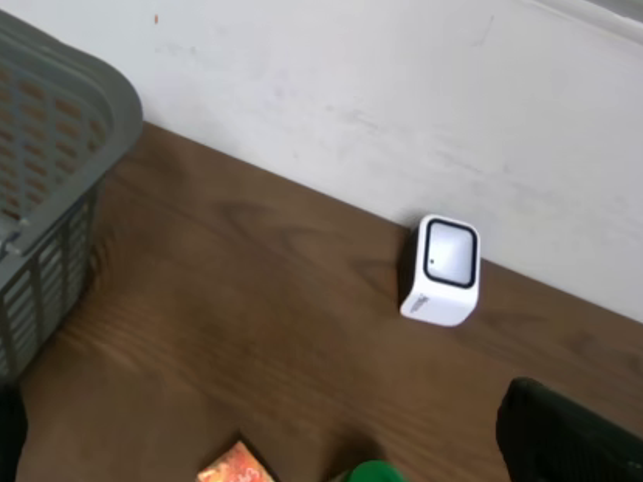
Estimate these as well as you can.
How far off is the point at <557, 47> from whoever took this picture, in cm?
~53.8 centimeters
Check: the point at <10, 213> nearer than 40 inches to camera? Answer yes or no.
Yes
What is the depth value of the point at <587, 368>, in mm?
~741 millimeters
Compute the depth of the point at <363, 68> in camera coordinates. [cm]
~59.3 centimeters
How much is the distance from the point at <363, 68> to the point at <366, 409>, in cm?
~39.3 centimeters
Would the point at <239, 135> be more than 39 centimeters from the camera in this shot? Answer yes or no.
Yes
